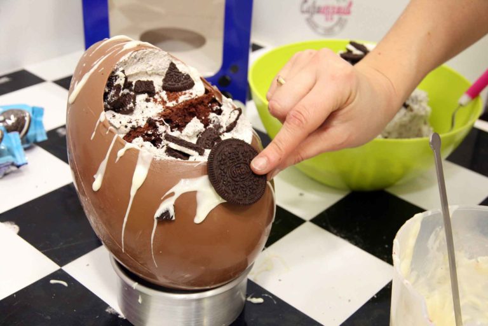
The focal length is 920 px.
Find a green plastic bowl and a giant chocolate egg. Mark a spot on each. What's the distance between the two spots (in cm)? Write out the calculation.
Green plastic bowl: pixel (375, 152), depth ≈ 80.1 cm
Giant chocolate egg: pixel (159, 166), depth ≈ 62.2 cm
Offset in the image plane ≈ 17.1 cm
Depth offset = 80.1 - 62.2 = 17.9 cm
Distance = √(offset in the image plane² + depth offset²) = √(17.1² + 17.9²) = 24.8 cm
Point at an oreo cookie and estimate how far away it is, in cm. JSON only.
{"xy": [235, 172], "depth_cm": 63.2}
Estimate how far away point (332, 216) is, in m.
0.84
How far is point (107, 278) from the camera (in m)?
0.74
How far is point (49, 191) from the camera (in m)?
0.84
